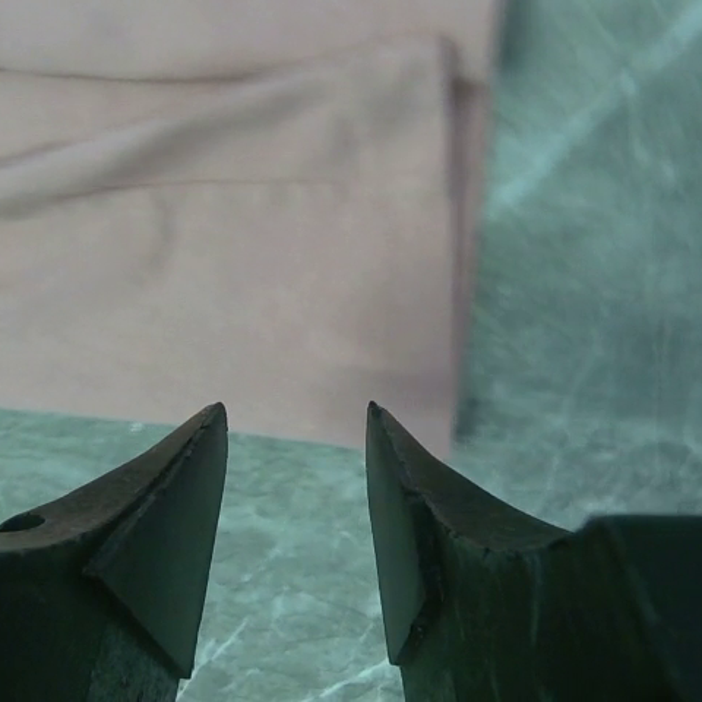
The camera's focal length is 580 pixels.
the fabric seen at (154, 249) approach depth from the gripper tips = 0.072 m
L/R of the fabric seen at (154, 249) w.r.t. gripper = left
